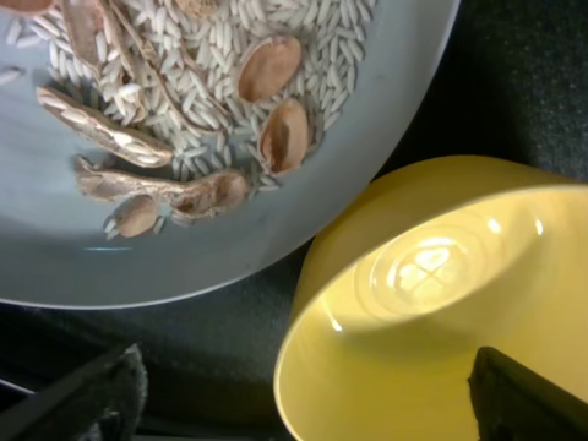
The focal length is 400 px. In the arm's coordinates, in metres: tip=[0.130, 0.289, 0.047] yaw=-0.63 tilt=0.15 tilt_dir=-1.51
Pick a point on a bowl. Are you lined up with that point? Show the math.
Bowl: pixel (484, 252)
Going straight down, the gripper lands at: (302, 346)
Error right in the image: about 0.074 m
Error up in the image: about -0.010 m (as if seen from straight overhead; perspective puts the point's pixel above the landing spot)
Image right, in the arm's axes = (cos(yaw), sin(yaw)) = (cos(-0.63), sin(-0.63)) = (0.808, -0.589)
Image up, in the arm's axes = (-sin(yaw), cos(yaw)) = (0.589, 0.808)
Move = error right * image right + error up * image up = 0.074 * (0.808, -0.589) + (-0.010) * (0.589, 0.808) = (0.054, -0.052) m
Target = tip + move = (0.130, 0.289) + (0.054, -0.052) = (0.184, 0.237) m
Distance to move = sqrt(0.054^2 + (-0.052)^2) = 0.075 m
Lined up (within 0.02 m)? 0.075 >= 0.02, so no
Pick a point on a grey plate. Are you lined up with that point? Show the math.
Grey plate: pixel (16, 249)
Going straight down, the gripper lands at: (302, 346)
Error right in the image: about -0.086 m
Error up in the image: about 0.006 m
Image right, in the arm's axes = (cos(yaw), sin(yaw)) = (cos(-0.63), sin(-0.63)) = (0.808, -0.589)
Image up, in the arm's axes = (-sin(yaw), cos(yaw)) = (0.589, 0.808)
Move = error right * image right + error up * image up = -0.086 * (0.808, -0.589) + 0.006 * (0.589, 0.808) = (-0.066, 0.056) m
Target = tip + move = (0.130, 0.289) + (-0.066, 0.056) = (0.064, 0.345) m
Distance to move = sqrt((-0.066)^2 + 0.056^2) = 0.087 m
Lined up (within 0.02 m)? 0.087 >= 0.02, so no
